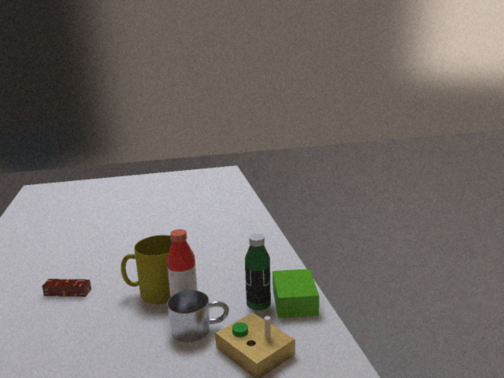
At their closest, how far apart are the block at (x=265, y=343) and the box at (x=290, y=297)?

~0.051 meters.

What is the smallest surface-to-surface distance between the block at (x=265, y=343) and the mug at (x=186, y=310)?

~0.028 meters.

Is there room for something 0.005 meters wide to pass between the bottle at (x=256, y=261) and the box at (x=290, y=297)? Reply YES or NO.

YES.

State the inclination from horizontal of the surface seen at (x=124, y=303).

~0 degrees.

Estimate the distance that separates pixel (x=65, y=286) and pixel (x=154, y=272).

~0.210 meters.

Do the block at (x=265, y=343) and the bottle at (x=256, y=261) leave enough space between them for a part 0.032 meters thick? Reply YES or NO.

YES.

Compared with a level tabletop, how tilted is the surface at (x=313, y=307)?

~90 degrees.

